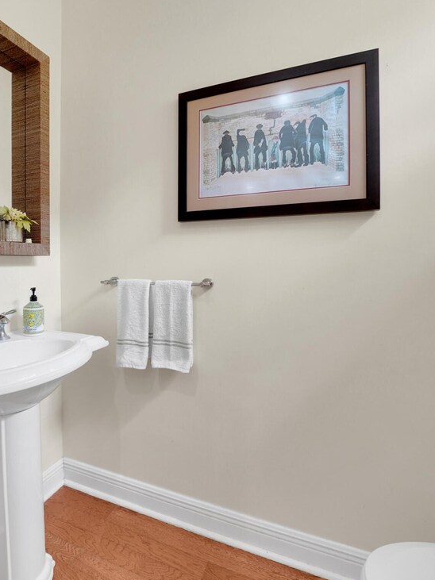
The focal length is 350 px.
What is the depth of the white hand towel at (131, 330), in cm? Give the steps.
Edge pixels: (134, 279), (133, 369)
True size ~ 37.1 cm
Apparent size = sqrt((134 - 133)**2 + (369 - 279)**2) = 90 px
Distance = focal length * true size / apparent size = 350 * 37.1 / 90 = 144.3 cm
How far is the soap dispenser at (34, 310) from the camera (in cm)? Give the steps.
Edge pixels: (33, 287), (33, 334)
True size ~ 18.9 cm
Apparent size = 334 - 287 = 47 px
Distance = focal length * true size / apparent size = 350 * 18.9 / 47 = 140.7 cm
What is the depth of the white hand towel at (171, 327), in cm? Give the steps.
Edge pixels: (171, 280), (171, 370)
True size ~ 35.9 cm
Apparent size = 370 - 280 = 90 px
Distance = focal length * true size / apparent size = 350 * 35.9 / 90 = 139.6 cm
